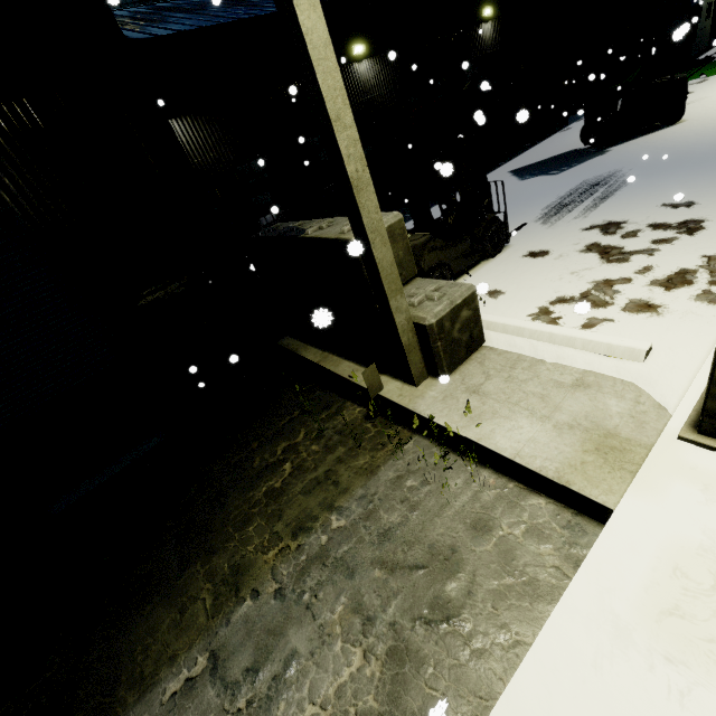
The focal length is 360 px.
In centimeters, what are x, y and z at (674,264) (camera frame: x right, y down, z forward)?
(442, -131, 501)

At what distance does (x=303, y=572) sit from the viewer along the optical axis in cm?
371

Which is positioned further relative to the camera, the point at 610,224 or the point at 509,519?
the point at 610,224

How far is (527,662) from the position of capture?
6.87 feet

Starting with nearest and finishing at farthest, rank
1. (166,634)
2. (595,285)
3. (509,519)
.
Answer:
(509,519) → (166,634) → (595,285)

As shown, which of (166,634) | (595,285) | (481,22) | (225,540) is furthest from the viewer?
(481,22)

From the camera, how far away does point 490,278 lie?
6.50m

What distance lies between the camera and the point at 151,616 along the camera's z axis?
156 inches

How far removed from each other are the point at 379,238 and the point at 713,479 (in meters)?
3.42

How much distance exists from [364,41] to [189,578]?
20.2 m

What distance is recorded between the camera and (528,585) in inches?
113

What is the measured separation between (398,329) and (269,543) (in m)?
2.96

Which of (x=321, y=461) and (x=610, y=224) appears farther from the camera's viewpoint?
(x=610, y=224)

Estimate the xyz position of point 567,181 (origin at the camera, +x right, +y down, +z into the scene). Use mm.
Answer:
(5589, -4695, 9539)

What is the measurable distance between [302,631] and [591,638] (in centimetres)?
234

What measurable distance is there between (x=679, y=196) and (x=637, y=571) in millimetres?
4871

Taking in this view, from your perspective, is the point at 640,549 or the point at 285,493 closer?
the point at 640,549

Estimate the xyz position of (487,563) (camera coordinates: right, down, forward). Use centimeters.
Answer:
(113, 179, 313)

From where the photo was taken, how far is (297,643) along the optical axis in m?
3.16

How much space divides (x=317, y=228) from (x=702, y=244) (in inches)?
224

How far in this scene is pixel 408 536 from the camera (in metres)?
3.61

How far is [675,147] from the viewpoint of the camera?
896 centimetres

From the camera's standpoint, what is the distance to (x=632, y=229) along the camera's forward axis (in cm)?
622
